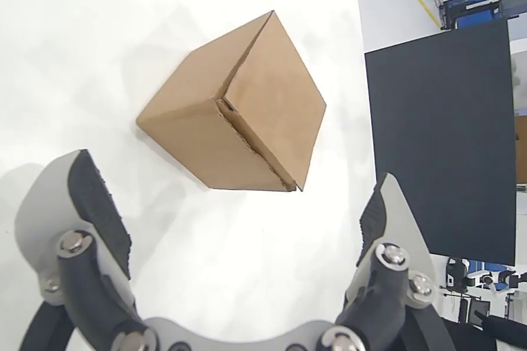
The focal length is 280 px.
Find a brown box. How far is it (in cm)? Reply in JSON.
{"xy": [240, 112], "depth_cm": 13.5}
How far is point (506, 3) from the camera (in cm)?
488.8
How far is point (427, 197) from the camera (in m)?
0.924
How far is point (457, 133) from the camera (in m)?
0.845
